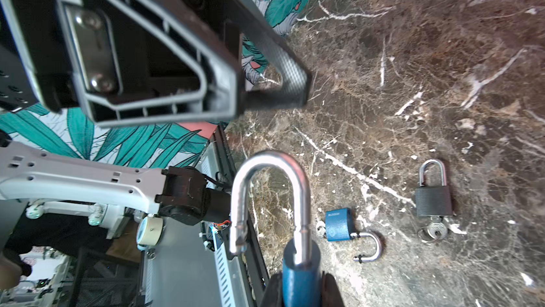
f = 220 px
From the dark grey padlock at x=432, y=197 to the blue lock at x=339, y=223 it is 111 millimetres.
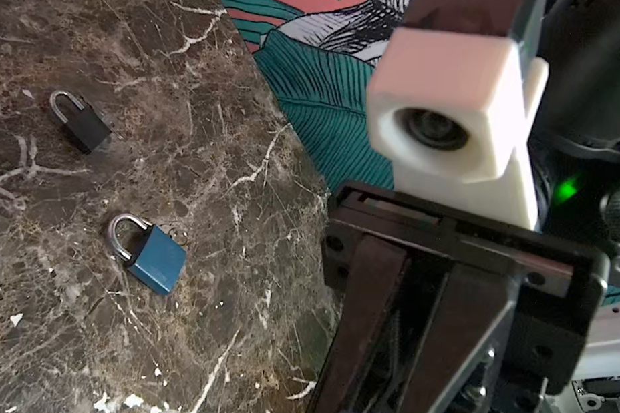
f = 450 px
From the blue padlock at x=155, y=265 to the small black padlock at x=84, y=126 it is 122 millimetres.
